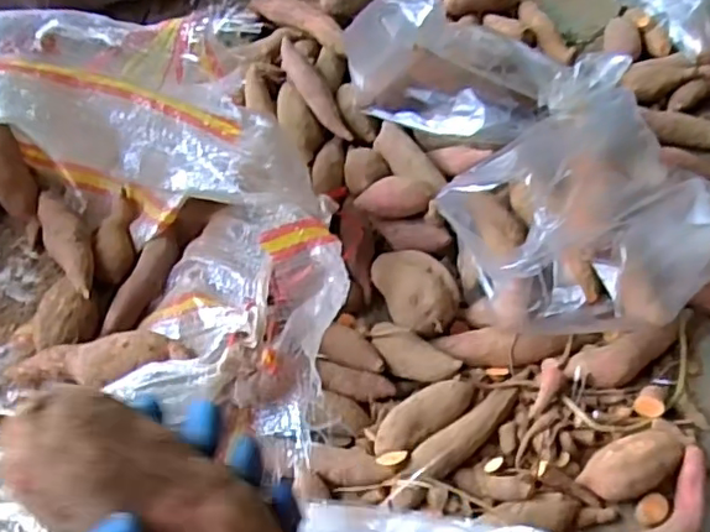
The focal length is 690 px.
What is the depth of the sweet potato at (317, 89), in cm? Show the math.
Edge pixels: (280, 44), (351, 141)
Physical span ≈ 12.4 cm
Span in pixels = √((351 - 280)² + (141 - 44)²) = 120 px
Distance = focal length · physical span / span in pixels = 690 · 12.4 / 120 = 71.3 cm
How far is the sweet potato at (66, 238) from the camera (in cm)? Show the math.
Edge pixels: (38, 198), (93, 279)
Physical span ≈ 8.9 cm
Span in pixels = √((93 - 38)² + (279 - 198)²) = 98 px
Distance = focal length · physical span / span in pixels = 690 · 8.9 / 98 = 62.7 cm
